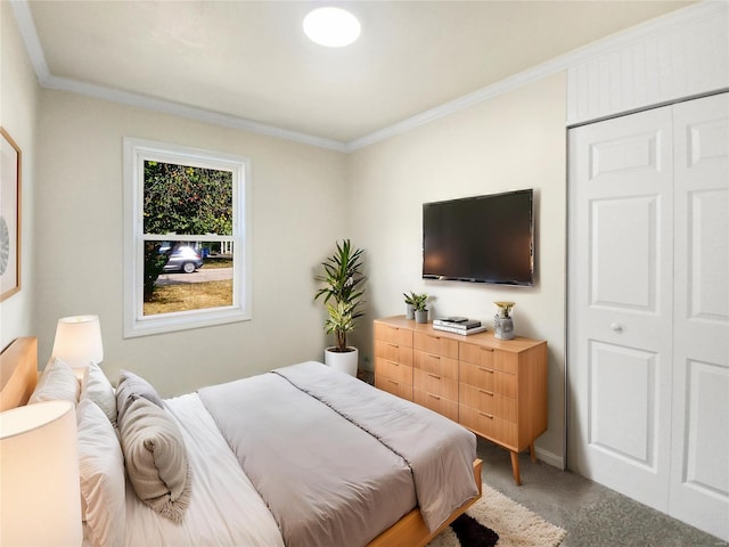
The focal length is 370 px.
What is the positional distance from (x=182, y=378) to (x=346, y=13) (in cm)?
307

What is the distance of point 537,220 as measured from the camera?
2.62m

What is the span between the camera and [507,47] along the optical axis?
90.2 inches

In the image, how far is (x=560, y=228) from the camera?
8.15ft

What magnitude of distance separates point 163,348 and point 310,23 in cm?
275

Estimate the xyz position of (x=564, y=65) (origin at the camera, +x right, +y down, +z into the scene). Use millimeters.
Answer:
(1315, -1367, 2422)

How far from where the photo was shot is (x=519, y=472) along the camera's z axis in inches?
96.3

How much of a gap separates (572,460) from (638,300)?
1.16 metres

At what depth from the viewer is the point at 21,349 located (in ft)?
5.95

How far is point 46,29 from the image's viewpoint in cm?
210

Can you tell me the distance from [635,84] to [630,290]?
1.19 meters

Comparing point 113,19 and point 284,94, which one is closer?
point 113,19

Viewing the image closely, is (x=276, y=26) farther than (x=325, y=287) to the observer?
No

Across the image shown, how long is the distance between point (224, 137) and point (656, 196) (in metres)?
3.39

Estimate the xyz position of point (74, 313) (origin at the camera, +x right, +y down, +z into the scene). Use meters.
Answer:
(-2.21, 0.31, 2.80)

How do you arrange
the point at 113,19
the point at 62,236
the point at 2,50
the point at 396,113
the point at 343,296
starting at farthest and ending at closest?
the point at 343,296 > the point at 396,113 > the point at 62,236 > the point at 113,19 > the point at 2,50

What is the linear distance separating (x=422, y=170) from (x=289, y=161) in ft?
4.70

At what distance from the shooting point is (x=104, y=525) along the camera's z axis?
1.12 metres

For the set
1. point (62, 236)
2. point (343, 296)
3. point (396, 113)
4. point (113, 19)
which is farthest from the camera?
point (343, 296)

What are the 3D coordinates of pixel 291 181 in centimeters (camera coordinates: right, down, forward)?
(-79, -98, 394)

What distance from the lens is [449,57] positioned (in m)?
2.40

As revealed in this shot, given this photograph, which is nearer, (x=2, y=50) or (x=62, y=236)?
(x=2, y=50)

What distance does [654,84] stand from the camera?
2.06 m
